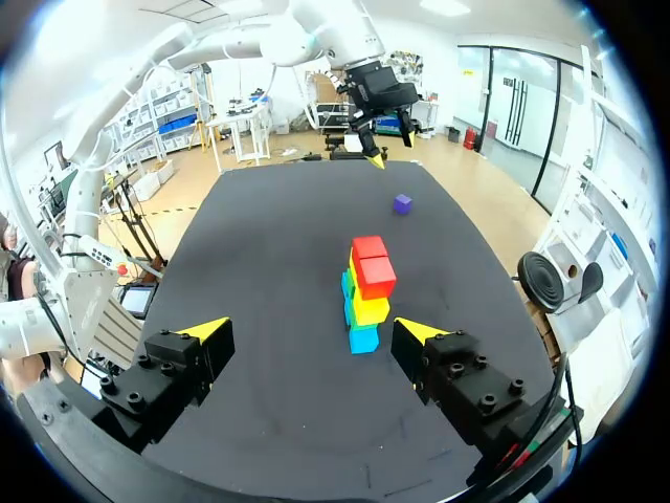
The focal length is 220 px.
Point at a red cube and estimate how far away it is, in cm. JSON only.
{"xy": [375, 272], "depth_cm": 20.3}
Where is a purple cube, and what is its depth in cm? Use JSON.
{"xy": [401, 203], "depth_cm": 46.1}
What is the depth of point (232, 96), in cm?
322.2
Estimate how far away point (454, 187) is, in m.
2.207
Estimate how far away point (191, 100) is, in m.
2.985
